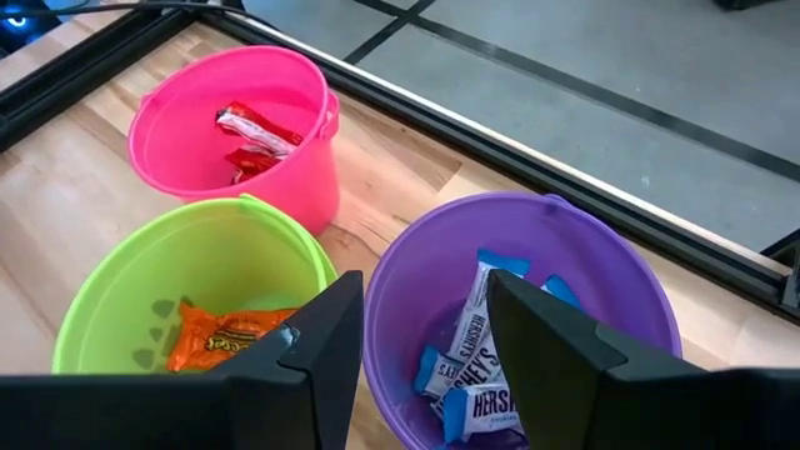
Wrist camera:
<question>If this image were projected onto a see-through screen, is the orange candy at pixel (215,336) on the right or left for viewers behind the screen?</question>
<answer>right</answer>
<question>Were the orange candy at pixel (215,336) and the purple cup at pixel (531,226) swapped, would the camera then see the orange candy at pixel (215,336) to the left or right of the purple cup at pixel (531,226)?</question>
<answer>right</answer>
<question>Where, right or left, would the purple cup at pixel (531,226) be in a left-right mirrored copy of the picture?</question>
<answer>left</answer>
